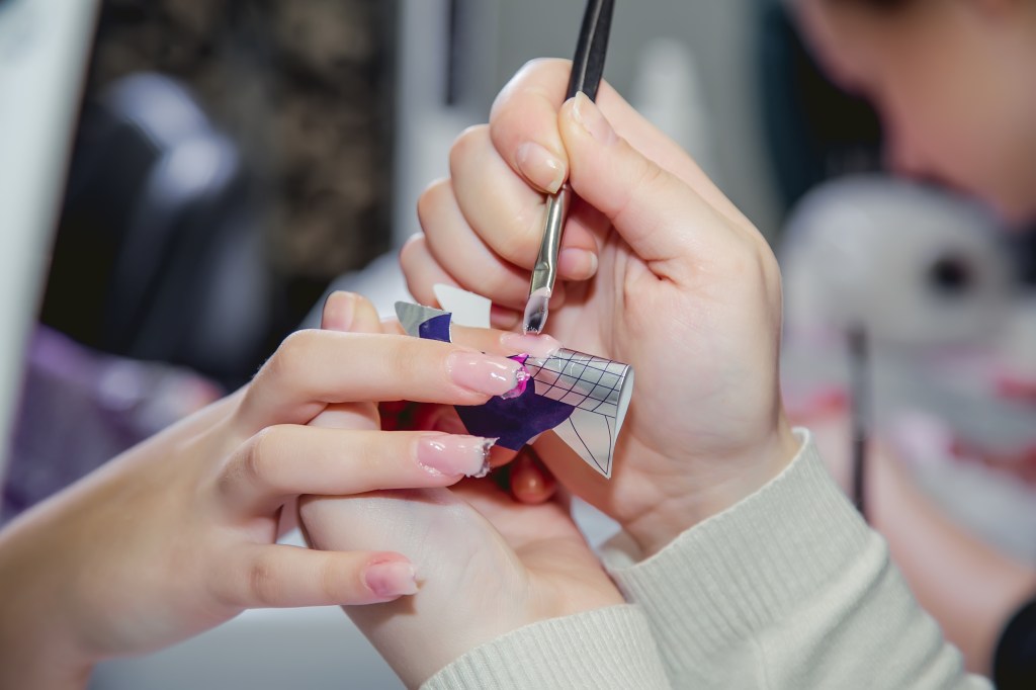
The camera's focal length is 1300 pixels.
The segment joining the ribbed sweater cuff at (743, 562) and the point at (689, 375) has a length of 5.6 centimetres.
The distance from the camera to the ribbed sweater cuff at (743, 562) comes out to 36.9 centimetres.
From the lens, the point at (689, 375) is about 36.4 centimetres away.
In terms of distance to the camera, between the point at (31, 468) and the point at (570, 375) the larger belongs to the point at (31, 468).
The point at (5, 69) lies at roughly 41.7 centimetres from the camera.
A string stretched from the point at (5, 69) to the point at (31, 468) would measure 17.4 centimetres.
